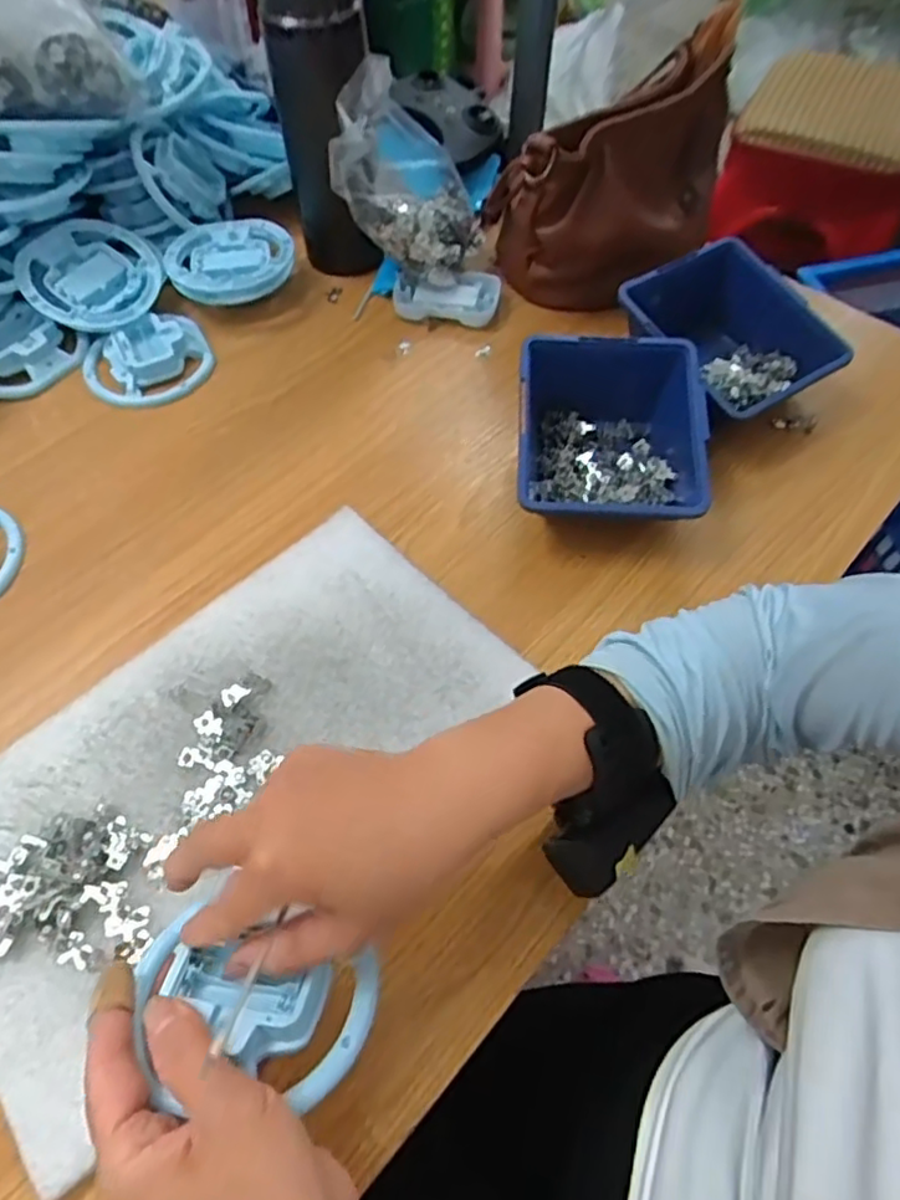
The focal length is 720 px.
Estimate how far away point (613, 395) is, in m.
0.46
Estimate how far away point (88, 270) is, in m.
0.59
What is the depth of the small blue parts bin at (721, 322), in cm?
53.8
